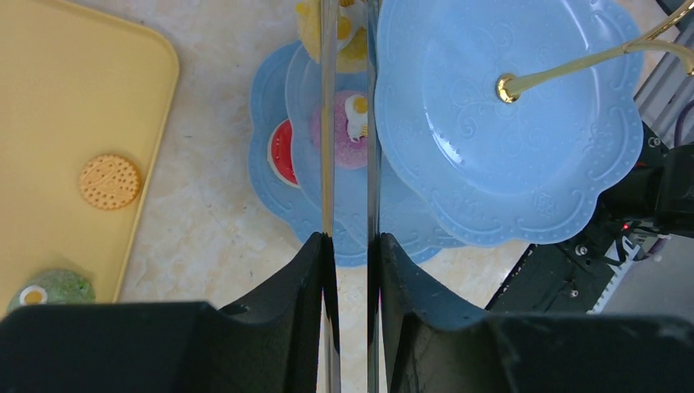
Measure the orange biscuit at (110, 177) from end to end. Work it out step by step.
True size ≈ 4.8 cm
Edge pixels: (110, 155), (110, 210)
Size in pixels = 210 - 155 = 55 px
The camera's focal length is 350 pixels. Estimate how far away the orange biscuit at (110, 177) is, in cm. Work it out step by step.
Distance from the camera = focal length * true size / size in pixels = 350 * 4.8 / 55 = 30.5 cm
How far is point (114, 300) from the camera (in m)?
0.32
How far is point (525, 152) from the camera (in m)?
0.18
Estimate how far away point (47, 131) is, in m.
0.30
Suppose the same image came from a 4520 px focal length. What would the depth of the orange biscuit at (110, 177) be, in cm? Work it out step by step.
Distance from the camera = focal length * true size / size in pixels = 4520 * 4.8 / 55 = 394.5 cm
